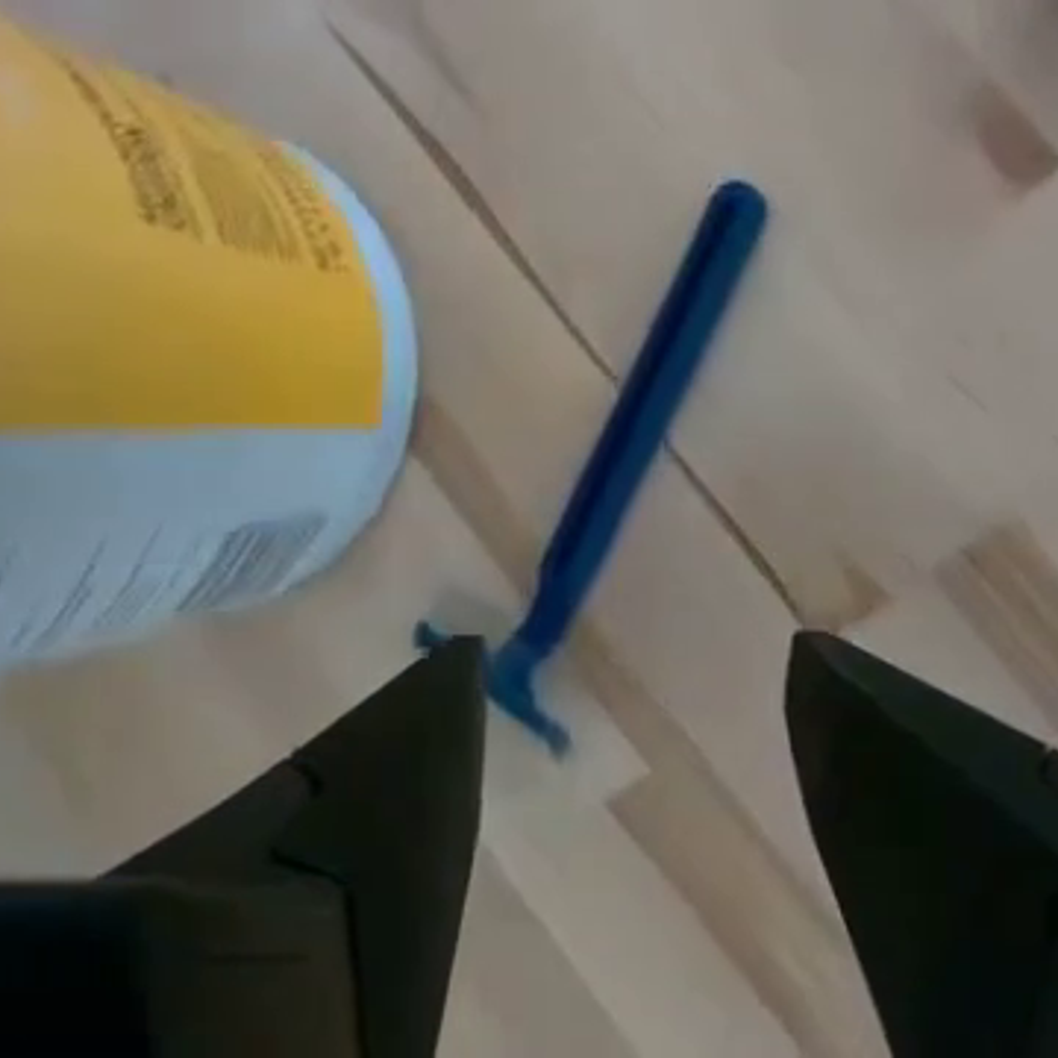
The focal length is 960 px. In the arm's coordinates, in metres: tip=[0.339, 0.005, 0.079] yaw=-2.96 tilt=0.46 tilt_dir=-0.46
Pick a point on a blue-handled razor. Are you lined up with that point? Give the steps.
Blue-handled razor: pixel (618, 474)
Spot straight below the gripper: (780, 583)
Offset right in the picture ≈ -0.032 m
Offset up in the picture ≈ 0.020 m
Picture right, in the arm's axes = (cos(yaw), sin(yaw)) = (cos(-2.96), sin(-2.96)) = (-0.984, -0.181)
Picture up, in the arm's axes = (-sin(yaw), cos(yaw)) = (0.181, -0.984)
Move = offset right × picture right + offset up × picture up = -0.032 × (-0.984, -0.181) + 0.020 × (0.181, -0.984) = (0.035, -0.014) m
Goal = tip + move = (0.339, 0.005) + (0.035, -0.014) = (0.374, -0.009) m
Distance to move = √(0.035² + (-0.014)²) = 0.038 m
Lined up (within 0.02 m)? 0.038 ≥ 0.02, so no
